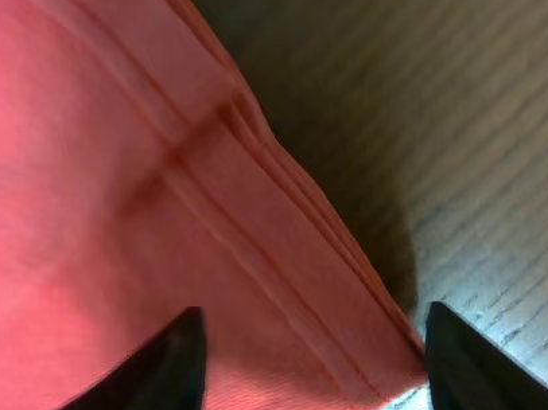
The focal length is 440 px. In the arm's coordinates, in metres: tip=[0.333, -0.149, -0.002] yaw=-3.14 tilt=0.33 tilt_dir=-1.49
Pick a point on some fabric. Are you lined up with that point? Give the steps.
Fabric: at (105, 203)
Spot straight below the gripper: (312, 325)
Offset right in the image ≈ -0.049 m
Offset up in the image ≈ 0.028 m
Image right, in the arm's axes = (cos(yaw), sin(yaw)) = (cos(-3.14), sin(-3.14)) = (-1.000, -0.002)
Image up, in the arm's axes = (-sin(yaw), cos(yaw)) = (0.002, -1.000)
Move = offset right · image right + offset up · image up = -0.049 · (-1.000, -0.002) + 0.028 · (0.002, -1.000) = (0.049, -0.028) m
Target = tip + move = (0.333, -0.149) + (0.049, -0.028) = (0.382, -0.177) m
Distance to move = √(0.049² + (-0.028)²) = 0.056 m
Lined up (within 0.02 m)? 0.056 ≥ 0.02, so no
